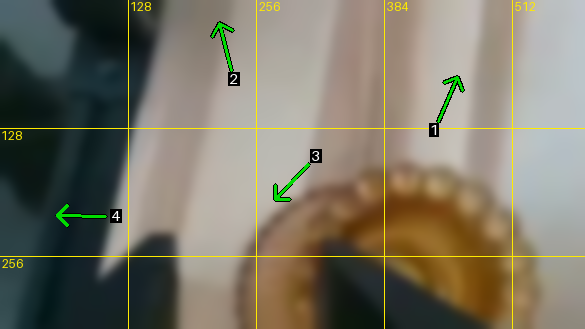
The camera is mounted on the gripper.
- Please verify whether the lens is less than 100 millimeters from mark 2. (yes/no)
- no
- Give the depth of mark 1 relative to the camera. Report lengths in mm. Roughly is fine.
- approximately 215 millimeters
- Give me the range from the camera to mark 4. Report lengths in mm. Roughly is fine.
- approximately 200 millimeters
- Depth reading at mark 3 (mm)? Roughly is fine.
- approximately 205 millimeters
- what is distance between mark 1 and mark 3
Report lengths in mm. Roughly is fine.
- approximately 62 millimeters
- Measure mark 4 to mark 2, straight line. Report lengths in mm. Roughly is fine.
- approximately 74 millimeters
